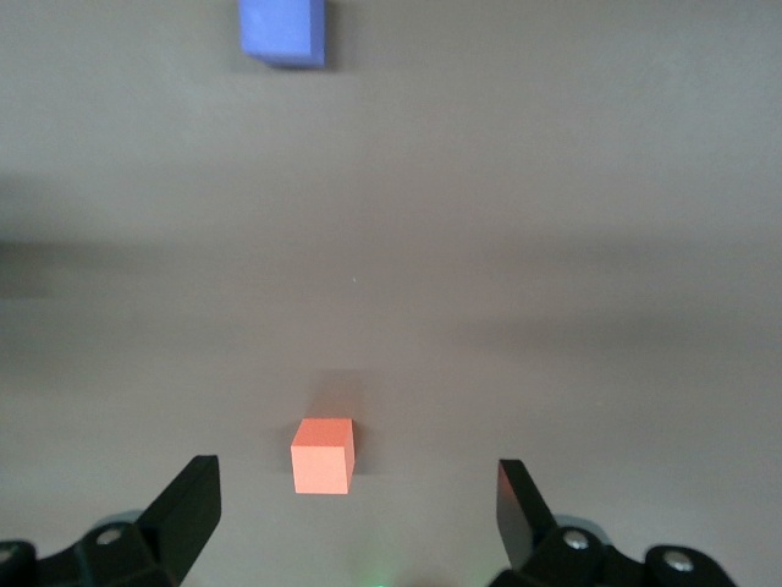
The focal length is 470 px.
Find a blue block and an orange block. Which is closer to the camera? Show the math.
Blue block: at (284, 31), depth ~ 39.1 cm
Orange block: at (321, 449), depth ~ 52.6 cm
Depths: 39.1 < 52.6
Answer: blue block
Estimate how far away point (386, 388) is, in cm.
56.1
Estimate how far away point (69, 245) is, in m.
0.519
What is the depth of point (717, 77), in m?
0.442
